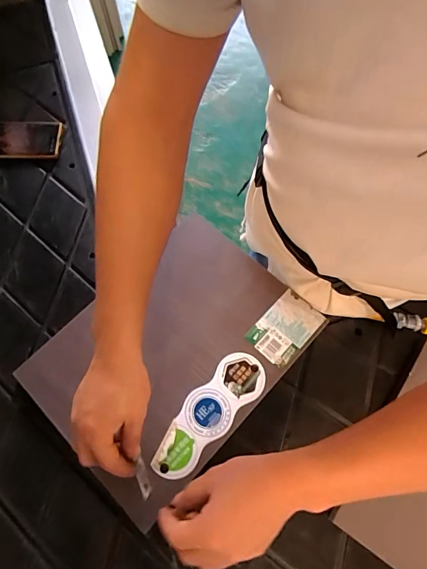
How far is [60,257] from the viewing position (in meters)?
0.566

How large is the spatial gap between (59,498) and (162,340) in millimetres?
224

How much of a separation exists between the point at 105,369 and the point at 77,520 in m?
0.210

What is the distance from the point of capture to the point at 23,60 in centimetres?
79.0

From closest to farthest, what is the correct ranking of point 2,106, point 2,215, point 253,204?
point 253,204
point 2,215
point 2,106

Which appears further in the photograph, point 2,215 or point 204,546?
point 2,215

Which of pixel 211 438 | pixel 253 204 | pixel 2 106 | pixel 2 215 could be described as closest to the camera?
pixel 211 438

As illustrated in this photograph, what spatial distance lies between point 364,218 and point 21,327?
48.3cm

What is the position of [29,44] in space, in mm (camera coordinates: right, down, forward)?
(-405, -529, 798)

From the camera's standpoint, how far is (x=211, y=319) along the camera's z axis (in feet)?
1.676

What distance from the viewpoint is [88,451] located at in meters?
0.372

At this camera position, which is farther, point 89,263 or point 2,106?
point 2,106

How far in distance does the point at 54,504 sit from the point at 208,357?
256mm

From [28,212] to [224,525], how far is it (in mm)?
530

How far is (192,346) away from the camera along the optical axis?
0.497 meters

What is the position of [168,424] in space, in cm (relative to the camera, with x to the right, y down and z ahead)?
(-5.7, 17.6, 45.8)

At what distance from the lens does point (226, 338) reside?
1.644 ft

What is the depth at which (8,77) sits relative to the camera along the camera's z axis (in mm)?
767

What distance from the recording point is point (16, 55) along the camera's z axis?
77.9cm

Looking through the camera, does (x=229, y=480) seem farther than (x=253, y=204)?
No

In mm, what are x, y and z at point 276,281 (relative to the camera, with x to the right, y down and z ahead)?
(90, -4, 527)

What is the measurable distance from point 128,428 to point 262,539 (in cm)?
17.0

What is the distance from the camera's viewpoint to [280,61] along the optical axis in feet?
0.963
